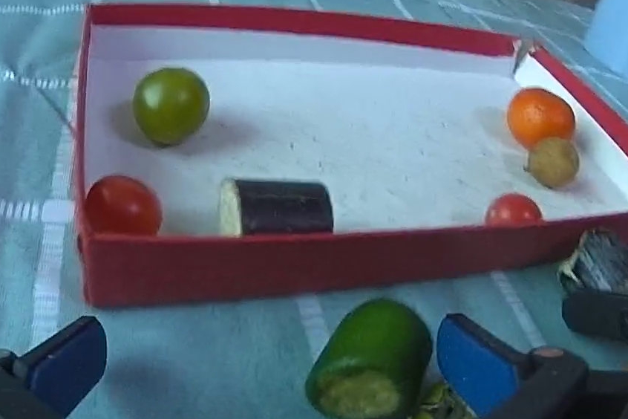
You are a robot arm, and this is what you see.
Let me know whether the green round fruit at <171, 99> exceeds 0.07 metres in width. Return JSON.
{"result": false}
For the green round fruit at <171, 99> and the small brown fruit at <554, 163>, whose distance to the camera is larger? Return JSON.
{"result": "small brown fruit"}
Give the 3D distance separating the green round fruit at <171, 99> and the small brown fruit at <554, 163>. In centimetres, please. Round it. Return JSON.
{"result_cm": 20}
